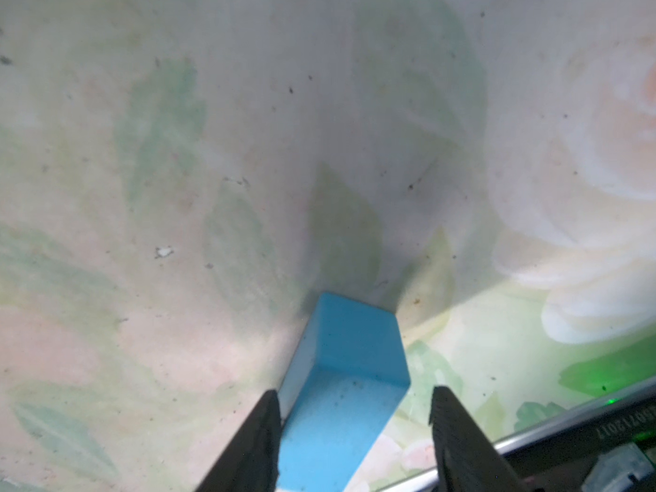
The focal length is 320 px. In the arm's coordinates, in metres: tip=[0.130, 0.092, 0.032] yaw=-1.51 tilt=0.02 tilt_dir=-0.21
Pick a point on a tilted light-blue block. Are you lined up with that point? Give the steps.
Tilted light-blue block: at (344, 392)
Going straight down, the gripper lands at: (349, 396)
Gap right in the image ≈ -0.001 m
Gap up in the image ≈ 0.011 m
Image right, in the arm's axes = (cos(yaw), sin(yaw)) = (cos(-1.51), sin(-1.51)) = (0.061, -0.998)
Image up, in the arm's axes = (-sin(yaw), cos(yaw)) = (0.998, 0.061)
Move = gap right * image right + gap up * image up = -0.001 * (0.061, -0.998) + 0.011 * (0.998, 0.061) = (0.011, 0.002) m
Target = tip + move = (0.130, 0.092) + (0.011, 0.002) = (0.141, 0.094) m
Distance to move = sqrt(0.011^2 + 0.002^2) = 0.011 m
Lined up (within 0.02 m)? 0.011 < 0.02, so yes
